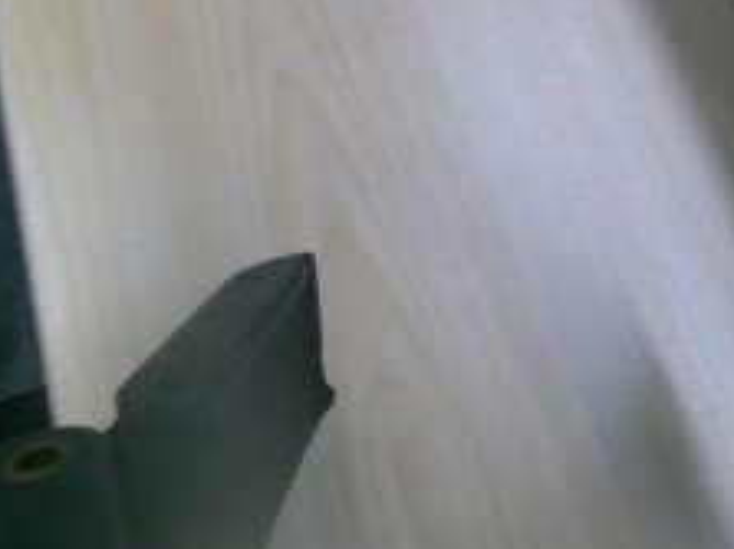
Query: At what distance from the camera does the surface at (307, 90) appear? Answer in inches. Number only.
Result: 7.2
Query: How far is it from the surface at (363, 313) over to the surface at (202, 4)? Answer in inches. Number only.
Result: 3.7
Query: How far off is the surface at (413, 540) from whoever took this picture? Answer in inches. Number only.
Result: 5.9
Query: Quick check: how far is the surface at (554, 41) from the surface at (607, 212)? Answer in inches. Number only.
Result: 1.8
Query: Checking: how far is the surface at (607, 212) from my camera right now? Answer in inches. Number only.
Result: 6.2
